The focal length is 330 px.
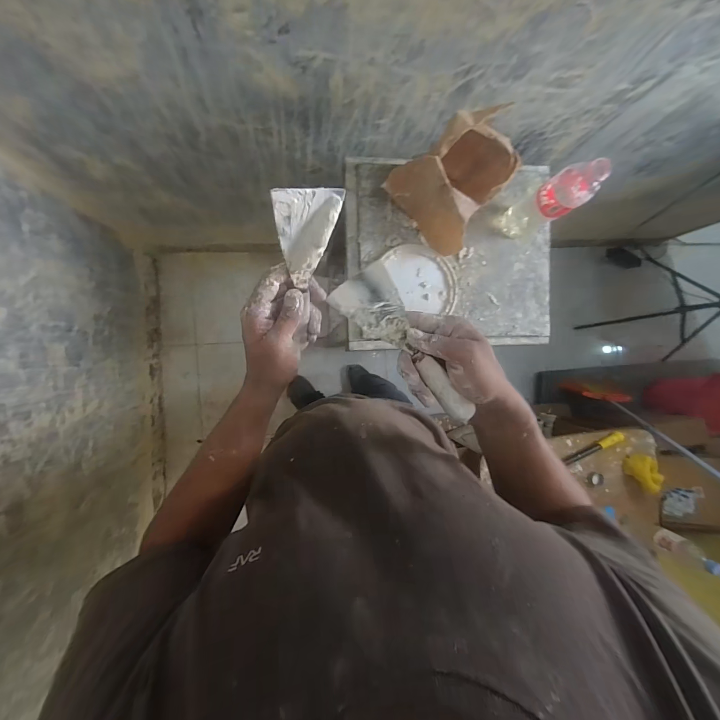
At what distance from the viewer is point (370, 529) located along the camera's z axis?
0.817 feet

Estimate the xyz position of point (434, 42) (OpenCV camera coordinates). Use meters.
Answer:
(0.115, -0.489, 0.511)

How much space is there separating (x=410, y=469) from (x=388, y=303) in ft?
0.54

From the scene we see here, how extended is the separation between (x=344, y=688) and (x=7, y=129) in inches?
40.53

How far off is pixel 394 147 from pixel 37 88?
648 millimetres

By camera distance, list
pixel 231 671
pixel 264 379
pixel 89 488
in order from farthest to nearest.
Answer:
pixel 89 488 → pixel 264 379 → pixel 231 671

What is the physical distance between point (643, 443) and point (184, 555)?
132.2 cm

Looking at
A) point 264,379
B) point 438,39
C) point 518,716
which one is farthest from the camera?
point 438,39

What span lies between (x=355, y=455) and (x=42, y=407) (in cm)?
84.8

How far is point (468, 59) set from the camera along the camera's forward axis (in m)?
0.55

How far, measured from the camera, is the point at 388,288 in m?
0.34

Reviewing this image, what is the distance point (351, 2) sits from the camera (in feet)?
1.45

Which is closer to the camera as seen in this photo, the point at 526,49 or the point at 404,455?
the point at 404,455

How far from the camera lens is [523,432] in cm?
34.1

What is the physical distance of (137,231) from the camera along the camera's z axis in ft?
4.00

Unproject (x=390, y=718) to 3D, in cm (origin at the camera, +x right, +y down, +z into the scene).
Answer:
(1.4, 16.1, 14.9)

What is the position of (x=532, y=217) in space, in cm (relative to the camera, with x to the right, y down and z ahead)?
(35.7, -29.6, 68.6)

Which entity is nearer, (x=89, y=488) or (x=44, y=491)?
(x=44, y=491)

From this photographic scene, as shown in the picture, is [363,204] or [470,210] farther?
[363,204]

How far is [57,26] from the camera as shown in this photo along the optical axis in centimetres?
45.3

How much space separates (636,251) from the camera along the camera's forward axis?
5.788 feet

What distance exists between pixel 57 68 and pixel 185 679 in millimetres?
805

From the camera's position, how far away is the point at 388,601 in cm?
19.9
